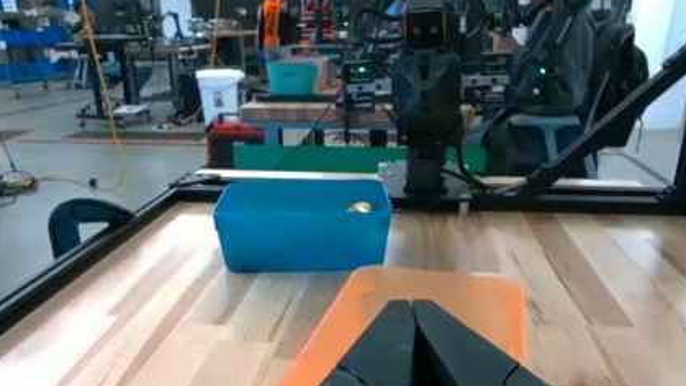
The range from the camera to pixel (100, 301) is 51 cm.
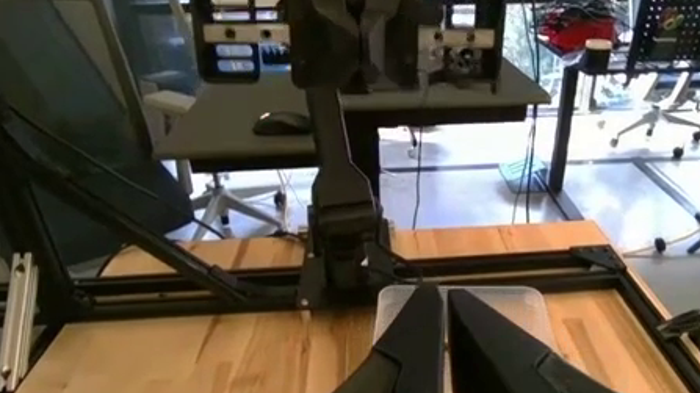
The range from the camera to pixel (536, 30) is 256 cm.
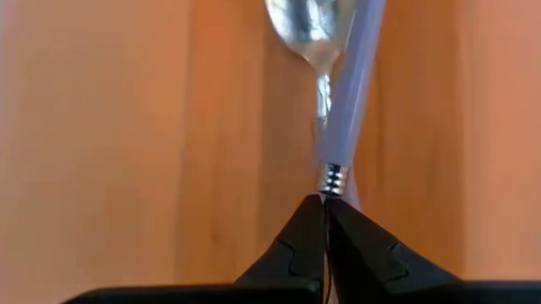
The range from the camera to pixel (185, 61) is 15 cm.
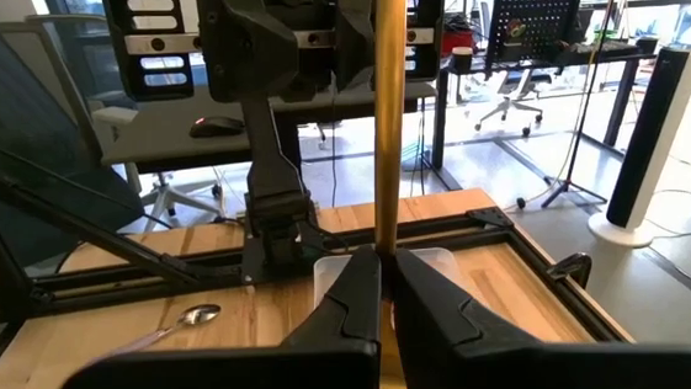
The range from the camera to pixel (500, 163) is 282 cm.
